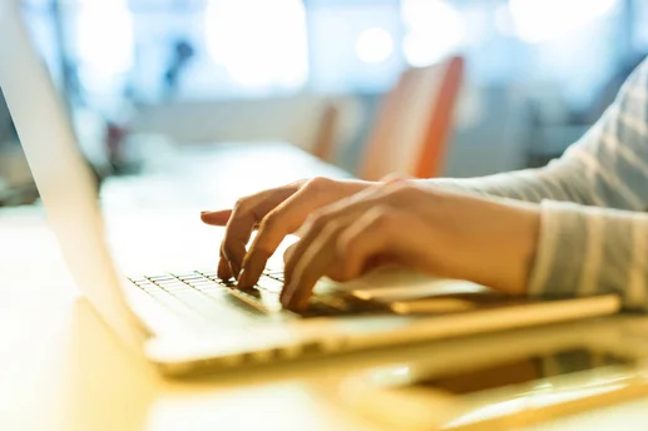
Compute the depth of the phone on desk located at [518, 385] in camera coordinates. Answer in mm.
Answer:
451 mm
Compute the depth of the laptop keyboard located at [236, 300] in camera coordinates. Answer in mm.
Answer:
592 mm
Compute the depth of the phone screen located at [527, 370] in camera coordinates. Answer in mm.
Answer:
464 mm
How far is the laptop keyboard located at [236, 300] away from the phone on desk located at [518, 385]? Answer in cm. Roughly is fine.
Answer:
19 cm
